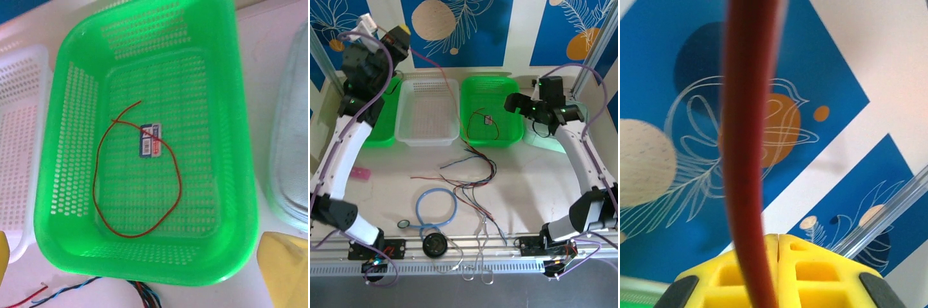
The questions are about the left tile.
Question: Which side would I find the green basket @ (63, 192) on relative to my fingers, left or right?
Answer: left

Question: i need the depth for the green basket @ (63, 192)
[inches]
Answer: 14.2 inches

